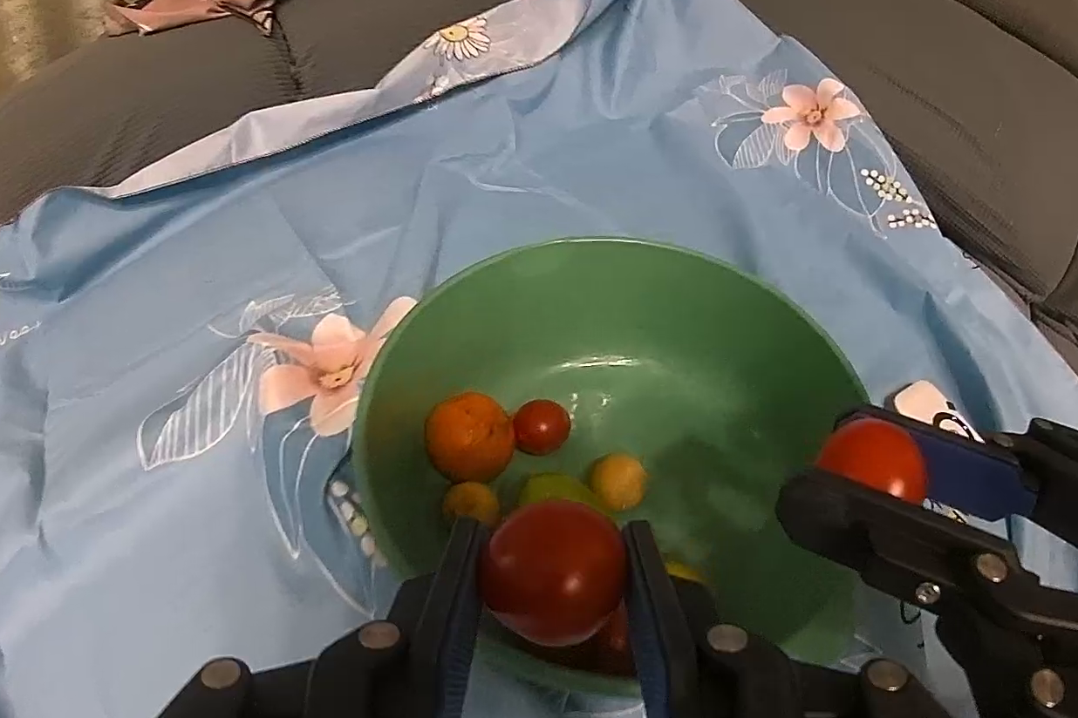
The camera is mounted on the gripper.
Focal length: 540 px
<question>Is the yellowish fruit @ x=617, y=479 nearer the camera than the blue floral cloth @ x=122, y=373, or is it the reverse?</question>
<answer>The yellowish fruit.</answer>
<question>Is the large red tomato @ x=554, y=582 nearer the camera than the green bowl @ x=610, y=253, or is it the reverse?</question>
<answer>The large red tomato.</answer>
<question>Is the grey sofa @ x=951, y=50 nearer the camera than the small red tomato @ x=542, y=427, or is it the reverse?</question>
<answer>The small red tomato.</answer>
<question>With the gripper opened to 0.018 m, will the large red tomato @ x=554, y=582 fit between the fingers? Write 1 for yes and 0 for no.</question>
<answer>0</answer>
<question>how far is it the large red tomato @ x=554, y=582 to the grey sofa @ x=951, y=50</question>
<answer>796 mm.</answer>
